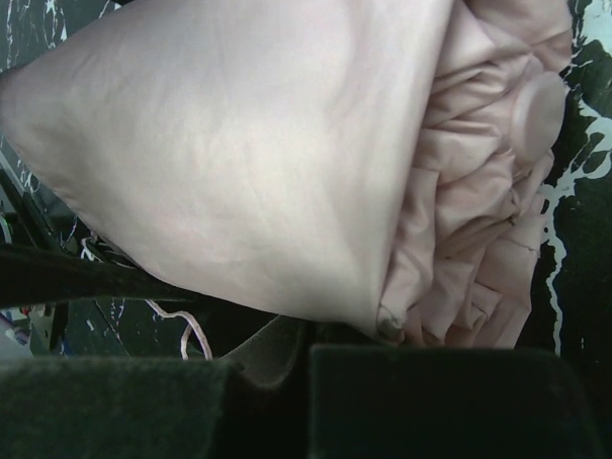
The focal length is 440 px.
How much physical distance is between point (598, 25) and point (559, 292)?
6.4 cm

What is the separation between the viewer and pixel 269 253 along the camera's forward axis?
0.257 ft

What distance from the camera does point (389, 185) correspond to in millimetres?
63

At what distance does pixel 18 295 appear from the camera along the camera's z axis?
102 mm

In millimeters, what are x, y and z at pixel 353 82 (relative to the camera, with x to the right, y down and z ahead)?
(7, -21, 64)

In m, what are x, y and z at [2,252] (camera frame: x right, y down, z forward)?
(-0.064, 0.005, 0.098)

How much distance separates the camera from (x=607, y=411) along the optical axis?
3.87 inches

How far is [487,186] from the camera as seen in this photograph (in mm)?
75

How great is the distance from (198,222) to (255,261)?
14 mm

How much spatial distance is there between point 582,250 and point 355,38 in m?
0.08

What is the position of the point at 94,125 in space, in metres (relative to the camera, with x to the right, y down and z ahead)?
(-0.043, -0.021, 0.093)

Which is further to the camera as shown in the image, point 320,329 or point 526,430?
point 320,329

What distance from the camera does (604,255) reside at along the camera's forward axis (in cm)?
9.7

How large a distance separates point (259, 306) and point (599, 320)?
81 millimetres

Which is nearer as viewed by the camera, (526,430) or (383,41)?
(526,430)

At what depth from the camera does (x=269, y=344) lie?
87 mm

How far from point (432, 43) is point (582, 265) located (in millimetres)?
73

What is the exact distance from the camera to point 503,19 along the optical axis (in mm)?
74

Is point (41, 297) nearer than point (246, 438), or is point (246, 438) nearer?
point (246, 438)

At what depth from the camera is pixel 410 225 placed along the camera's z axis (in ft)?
0.23

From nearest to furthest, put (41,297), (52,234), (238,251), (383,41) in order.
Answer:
(383,41) → (238,251) → (41,297) → (52,234)

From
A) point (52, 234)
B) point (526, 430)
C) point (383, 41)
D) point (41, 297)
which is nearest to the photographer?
point (526, 430)

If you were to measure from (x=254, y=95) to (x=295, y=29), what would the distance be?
0.01 metres
